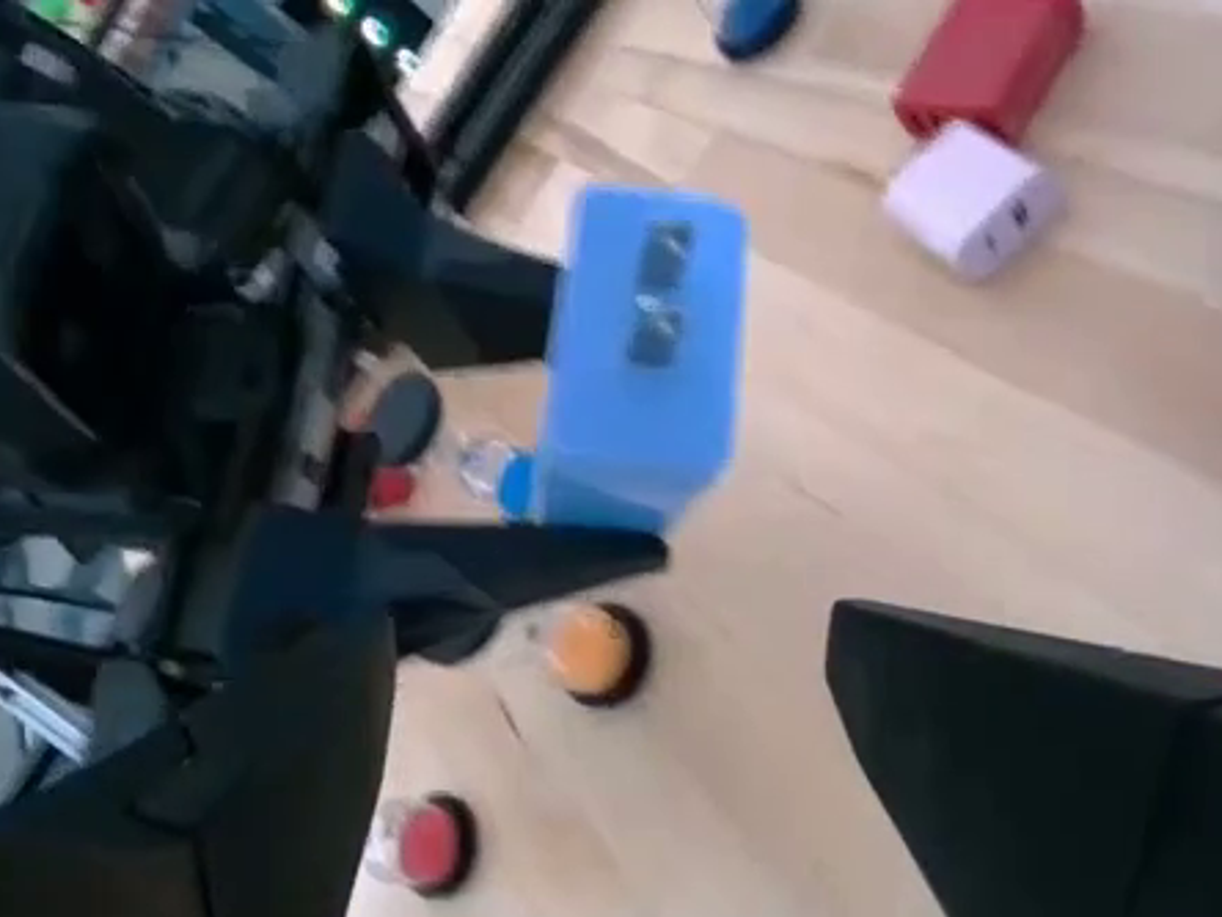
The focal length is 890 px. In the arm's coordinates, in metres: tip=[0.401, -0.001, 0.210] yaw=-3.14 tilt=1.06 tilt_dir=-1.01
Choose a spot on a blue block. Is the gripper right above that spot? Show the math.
Blue block: pixel (631, 351)
Spot straight below the gripper: (1105, 817)
Offset right in the picture ≈ 0.001 m
Offset up in the picture ≈ 0.046 m
Picture right, in the arm's axes = (cos(yaw), sin(yaw)) = (cos(-3.14), sin(-3.14)) = (-1.000, -0.002)
Picture up, in the arm's axes = (-sin(yaw), cos(yaw)) = (0.002, -1.000)
Move = offset right × picture right + offset up × picture up = 0.001 × (-1.000, -0.002) + 0.046 × (0.002, -1.000) = (-0.001, -0.046) m
Target = tip + move = (0.401, -0.001) + (-0.001, -0.046) = (0.400, -0.047) m
Length of the move = √((-0.001)² + (-0.046)²) = 0.046 m
Lined up (within 0.02 m)? 0.046 ≥ 0.02, so no
